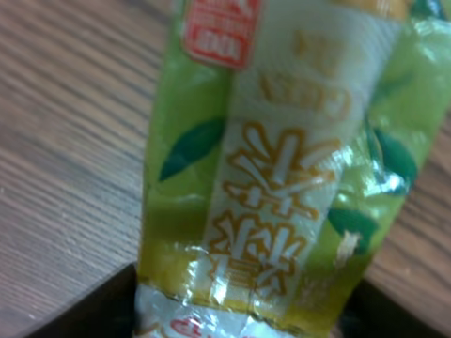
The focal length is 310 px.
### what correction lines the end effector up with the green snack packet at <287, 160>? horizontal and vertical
1.1 cm to the right and 4.6 cm up

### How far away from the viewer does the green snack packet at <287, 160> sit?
6.4 cm

